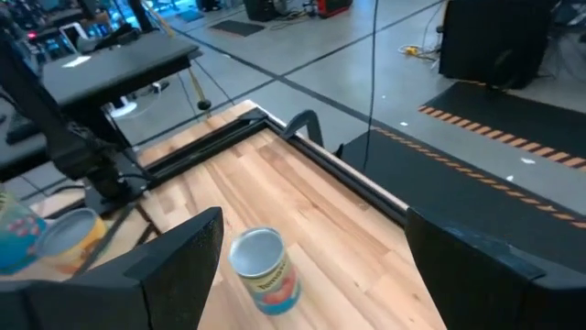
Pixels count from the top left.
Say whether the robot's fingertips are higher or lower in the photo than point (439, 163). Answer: lower
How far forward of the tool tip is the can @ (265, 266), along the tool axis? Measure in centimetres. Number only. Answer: 17.8
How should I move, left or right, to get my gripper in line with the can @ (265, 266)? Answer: left
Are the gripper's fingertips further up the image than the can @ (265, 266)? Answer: yes
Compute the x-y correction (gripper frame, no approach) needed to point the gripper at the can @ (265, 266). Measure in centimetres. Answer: left 3.8 / down 16.6
